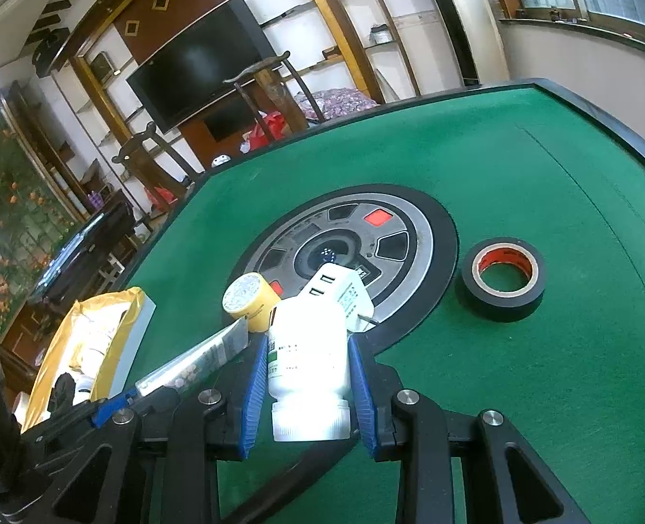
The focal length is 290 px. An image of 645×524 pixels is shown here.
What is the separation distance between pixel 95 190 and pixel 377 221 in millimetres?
3495

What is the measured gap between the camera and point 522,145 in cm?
27.8

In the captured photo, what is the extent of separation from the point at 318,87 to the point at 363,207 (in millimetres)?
2022

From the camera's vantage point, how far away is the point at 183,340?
0.890ft

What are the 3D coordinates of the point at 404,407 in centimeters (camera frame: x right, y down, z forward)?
(2.2, 3.9, 6.9)

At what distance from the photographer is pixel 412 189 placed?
29.8 centimetres

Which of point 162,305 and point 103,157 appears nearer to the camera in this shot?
point 162,305

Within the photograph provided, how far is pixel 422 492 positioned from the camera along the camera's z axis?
0.041 meters

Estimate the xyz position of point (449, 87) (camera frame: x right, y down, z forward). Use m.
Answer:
(0.934, -1.253, 1.692)

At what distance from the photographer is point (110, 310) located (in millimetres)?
340

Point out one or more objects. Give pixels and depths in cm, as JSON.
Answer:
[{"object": "white bottle", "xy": [309, 355], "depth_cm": 9.7}]

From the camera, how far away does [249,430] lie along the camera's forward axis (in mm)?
67

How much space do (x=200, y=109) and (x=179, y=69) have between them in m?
0.404

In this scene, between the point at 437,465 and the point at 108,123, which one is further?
the point at 108,123

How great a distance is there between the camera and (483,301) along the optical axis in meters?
0.159

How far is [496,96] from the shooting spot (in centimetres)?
41.2

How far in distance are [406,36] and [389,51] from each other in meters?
0.176

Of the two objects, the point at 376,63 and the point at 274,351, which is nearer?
the point at 274,351
